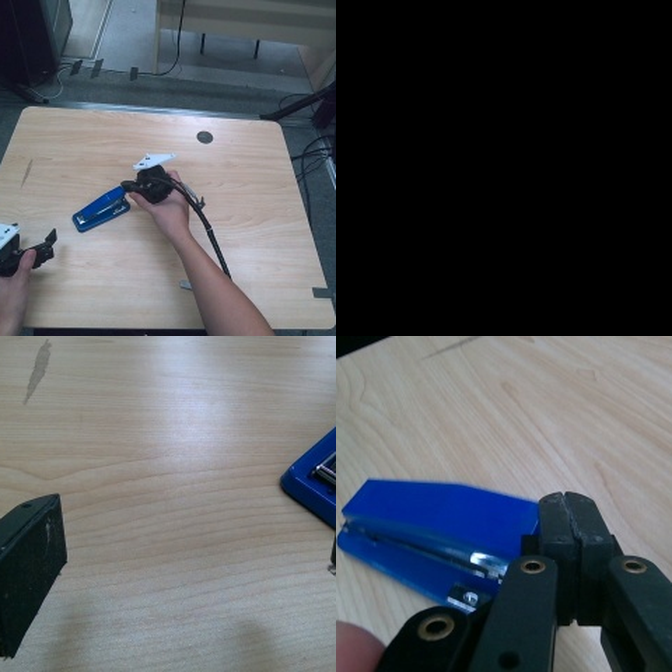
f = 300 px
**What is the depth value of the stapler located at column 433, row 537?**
~13.9 cm

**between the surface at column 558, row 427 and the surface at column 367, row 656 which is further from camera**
the surface at column 558, row 427

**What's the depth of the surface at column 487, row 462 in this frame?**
~20.6 cm

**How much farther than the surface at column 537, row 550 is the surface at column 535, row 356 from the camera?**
~18.0 cm

